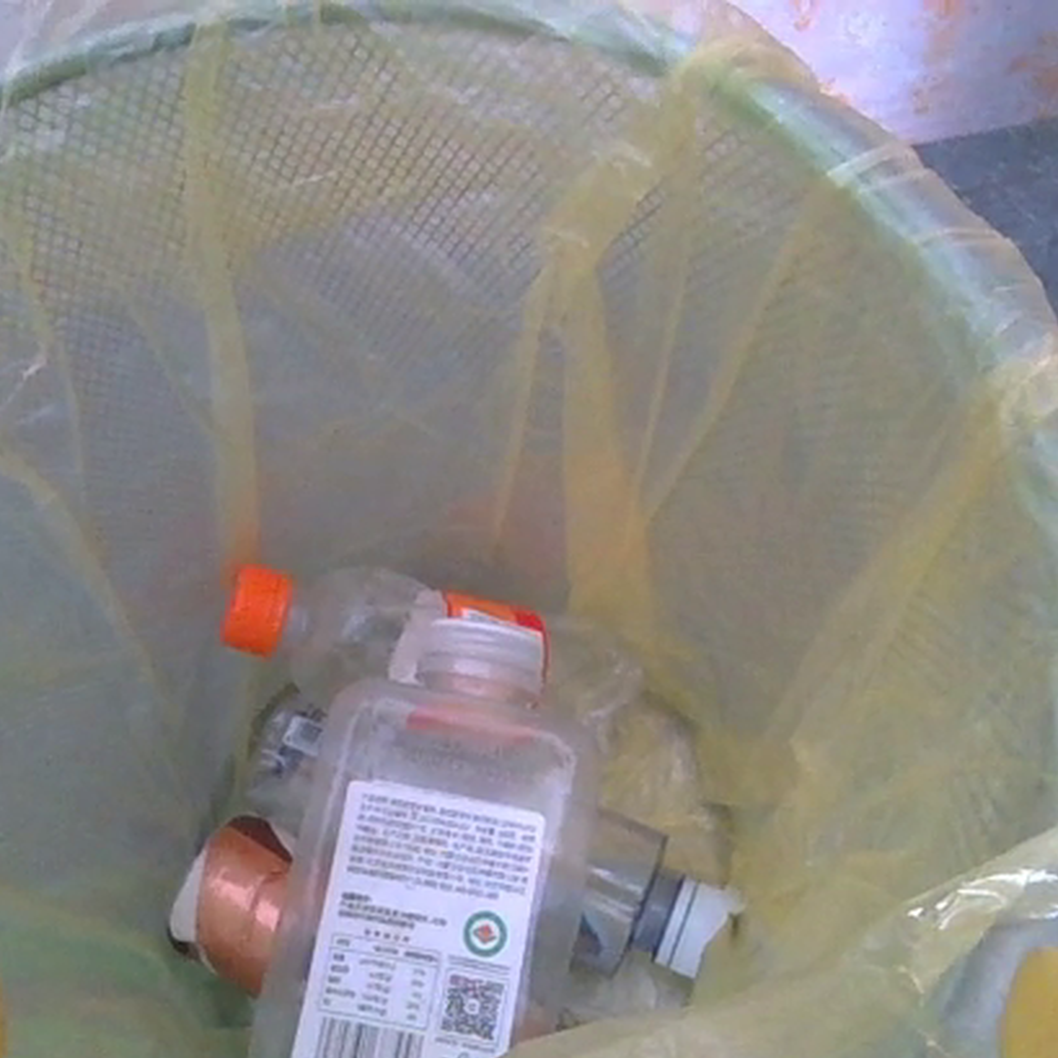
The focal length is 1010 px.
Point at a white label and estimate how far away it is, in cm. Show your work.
Location: (428, 911)
Opposite edges: (323, 925), (523, 965)
Apparent size = √((523 − 323)² + (965 − 925)²) = 204 px
Actual size ≈ 5.7 cm
Depth = focal length × actual size ÷ apparent size = 1010 × 5.7 ÷ 204 = 28.2 cm
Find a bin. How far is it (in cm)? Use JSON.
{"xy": [536, 303], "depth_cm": 25.5}
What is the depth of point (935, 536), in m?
0.17
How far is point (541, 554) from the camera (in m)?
0.37
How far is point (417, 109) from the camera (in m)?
0.21
